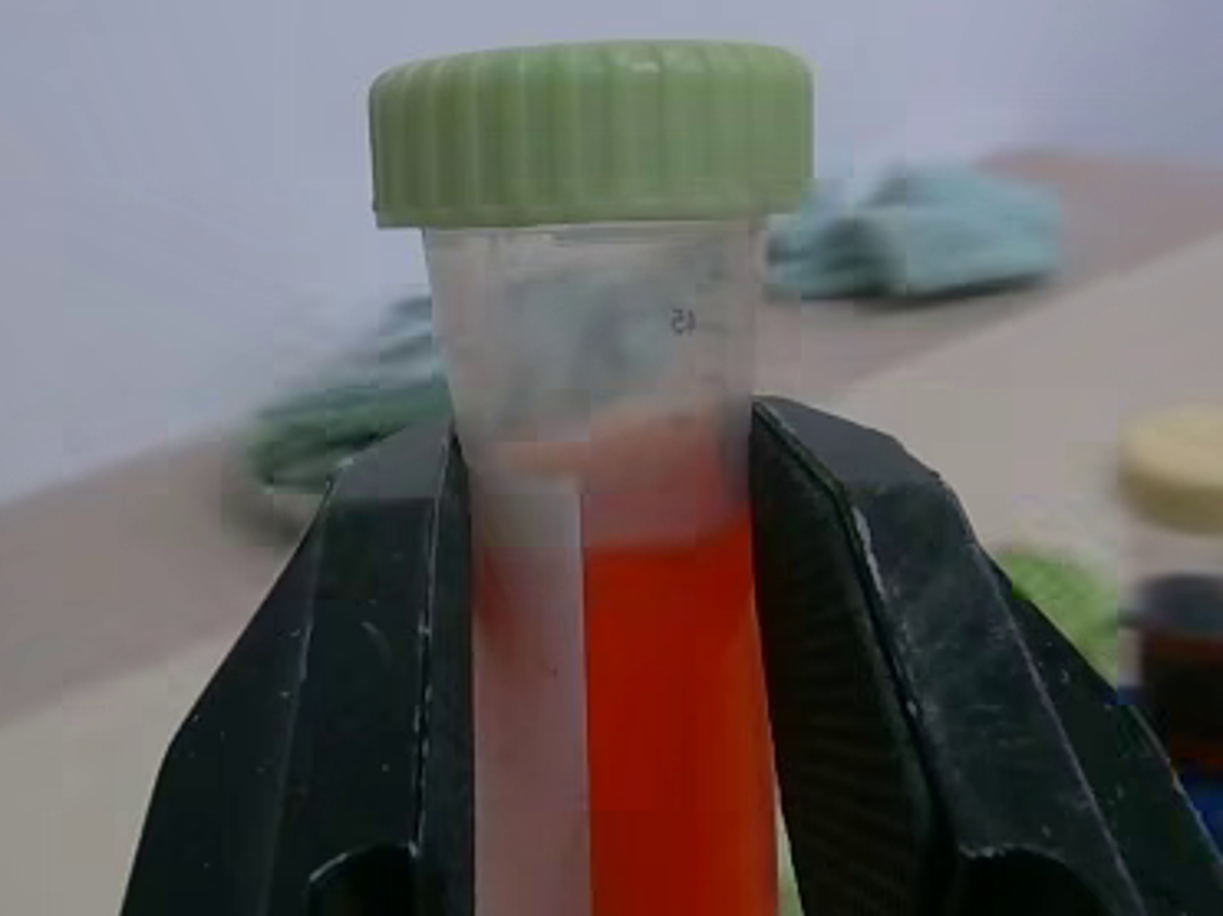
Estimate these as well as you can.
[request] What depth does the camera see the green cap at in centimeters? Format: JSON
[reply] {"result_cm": 8.4}
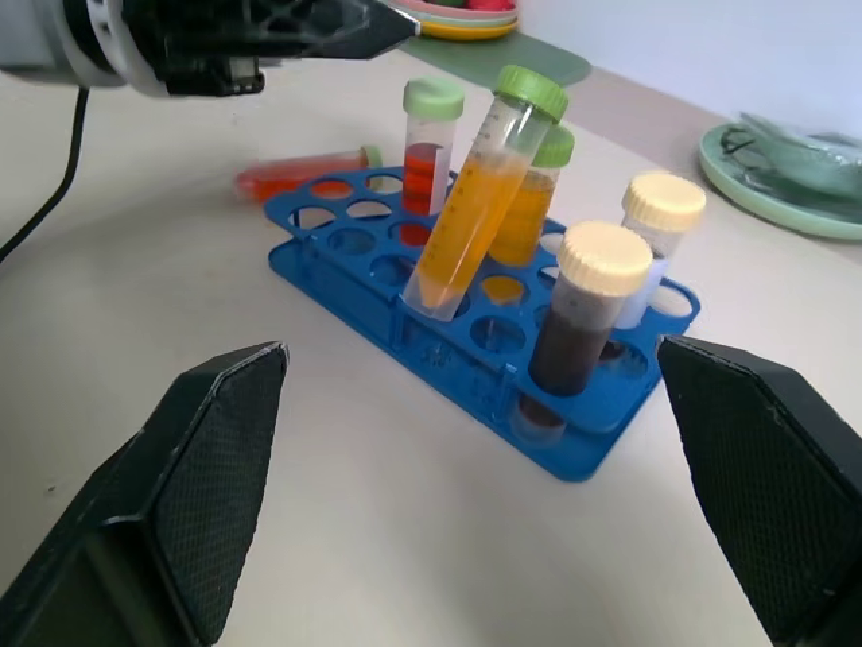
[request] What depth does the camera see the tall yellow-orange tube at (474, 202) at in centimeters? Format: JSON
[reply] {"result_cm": 24.2}
